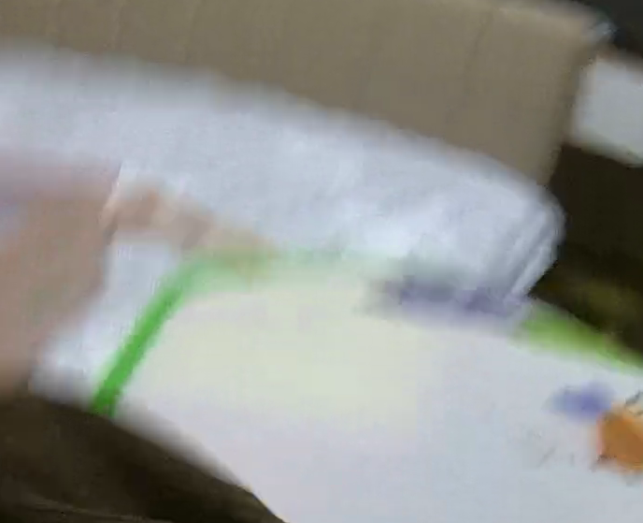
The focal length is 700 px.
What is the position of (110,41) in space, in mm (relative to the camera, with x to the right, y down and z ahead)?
(-458, -507, 1481)

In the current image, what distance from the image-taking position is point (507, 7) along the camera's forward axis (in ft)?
3.944

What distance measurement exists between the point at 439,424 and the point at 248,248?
0.870ft

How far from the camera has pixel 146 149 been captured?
0.839 meters

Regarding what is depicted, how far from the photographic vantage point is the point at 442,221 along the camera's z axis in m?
0.766

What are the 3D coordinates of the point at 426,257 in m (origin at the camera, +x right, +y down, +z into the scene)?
(0.093, -0.005, 0.623)

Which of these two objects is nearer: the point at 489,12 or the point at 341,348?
the point at 341,348

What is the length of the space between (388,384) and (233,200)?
0.374 metres

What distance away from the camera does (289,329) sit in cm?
39.4

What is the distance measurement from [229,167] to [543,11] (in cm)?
72.5

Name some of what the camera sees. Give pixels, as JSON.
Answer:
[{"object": "bunched dark brown sleeve", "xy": [109, 491]}]

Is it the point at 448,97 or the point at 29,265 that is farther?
the point at 448,97

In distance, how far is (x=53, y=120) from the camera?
3.109 ft

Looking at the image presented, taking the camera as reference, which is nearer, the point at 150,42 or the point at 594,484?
the point at 594,484

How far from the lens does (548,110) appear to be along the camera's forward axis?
1.205 metres

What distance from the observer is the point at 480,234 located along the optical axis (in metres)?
0.755

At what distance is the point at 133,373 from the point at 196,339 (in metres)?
0.053

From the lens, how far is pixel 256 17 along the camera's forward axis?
1358 mm
